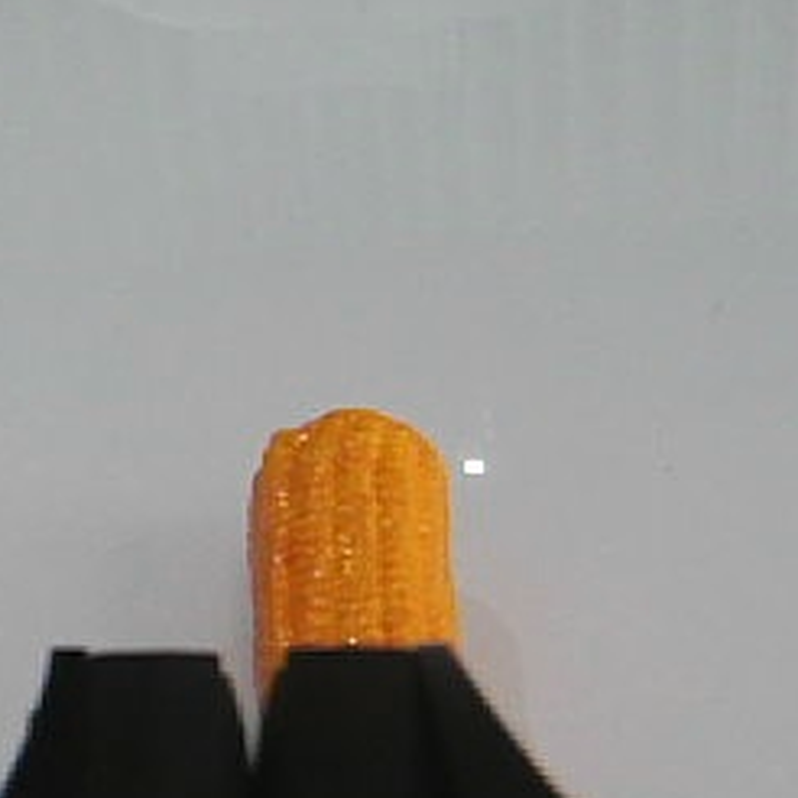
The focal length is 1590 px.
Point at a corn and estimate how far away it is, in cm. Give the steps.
Position in the image: (348, 491)
Edges: (252, 555), (450, 541)
Size in the image = sqrt((450 - 252)**2 + (555 - 541)**2) = 198 px
Actual size ~ 4.2 cm
Distance = focal length * actual size / size in the image = 1590 * 4.2 / 198 = 33.7 cm
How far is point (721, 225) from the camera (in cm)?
53.2
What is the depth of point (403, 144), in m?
0.62
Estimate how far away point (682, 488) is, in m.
0.41
